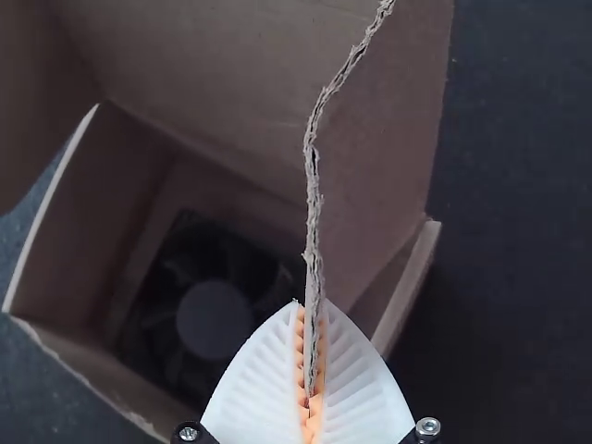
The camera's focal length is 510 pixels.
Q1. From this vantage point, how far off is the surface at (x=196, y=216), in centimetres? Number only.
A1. 26.8

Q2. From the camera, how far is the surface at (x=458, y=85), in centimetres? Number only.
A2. 28.6

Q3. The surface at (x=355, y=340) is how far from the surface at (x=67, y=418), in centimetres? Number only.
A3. 25.6

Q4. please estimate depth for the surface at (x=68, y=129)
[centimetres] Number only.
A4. 22.2

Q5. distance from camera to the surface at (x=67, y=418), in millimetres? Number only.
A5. 289

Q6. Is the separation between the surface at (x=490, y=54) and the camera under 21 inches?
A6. Yes.

